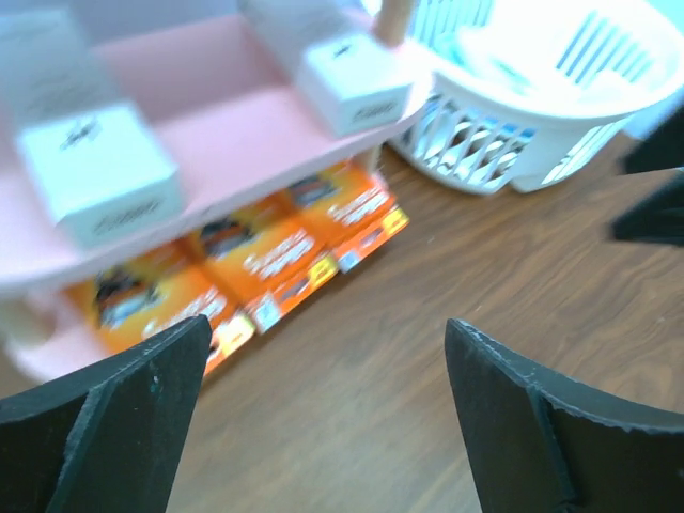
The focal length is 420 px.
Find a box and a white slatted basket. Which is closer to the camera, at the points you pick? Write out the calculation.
Box: at (353, 80), depth ≈ 26.6 cm
White slatted basket: at (483, 138), depth ≈ 47.2 cm
Comparison: 26.6 < 47.2
Closer to the camera: box
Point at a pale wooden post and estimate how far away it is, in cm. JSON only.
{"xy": [392, 18], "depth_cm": 34.1}
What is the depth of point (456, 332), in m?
0.135
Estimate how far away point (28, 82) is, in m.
0.228
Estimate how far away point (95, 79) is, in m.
0.236
